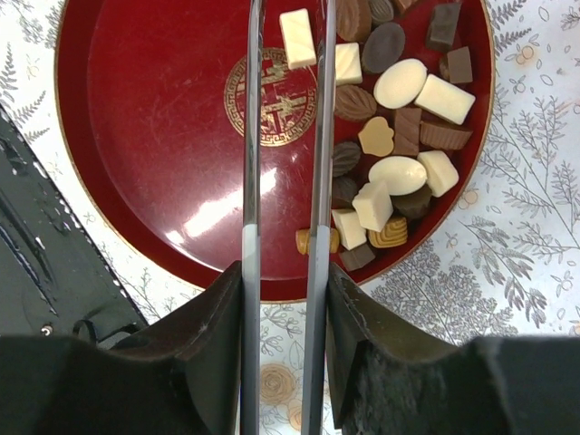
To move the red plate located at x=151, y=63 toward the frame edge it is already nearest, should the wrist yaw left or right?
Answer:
right
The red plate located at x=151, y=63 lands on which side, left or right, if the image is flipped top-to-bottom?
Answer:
left
